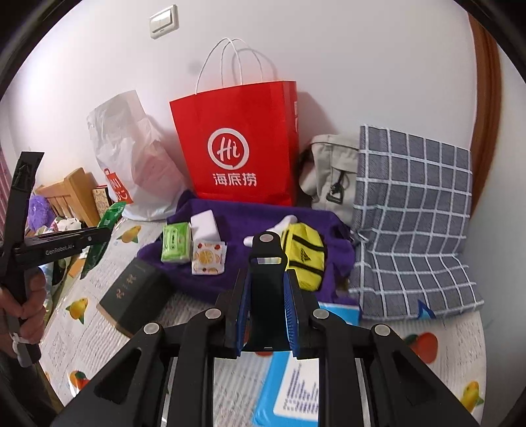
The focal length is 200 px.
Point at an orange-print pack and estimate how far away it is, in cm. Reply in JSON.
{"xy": [208, 258], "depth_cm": 34.5}
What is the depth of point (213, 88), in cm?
39.1
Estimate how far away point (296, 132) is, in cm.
38.2
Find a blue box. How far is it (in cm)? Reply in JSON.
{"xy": [296, 387], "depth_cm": 14.9}
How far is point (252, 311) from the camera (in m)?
0.104
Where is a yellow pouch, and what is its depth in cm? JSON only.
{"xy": [303, 256], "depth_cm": 29.5}
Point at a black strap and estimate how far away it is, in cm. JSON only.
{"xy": [267, 279], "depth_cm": 11.4}
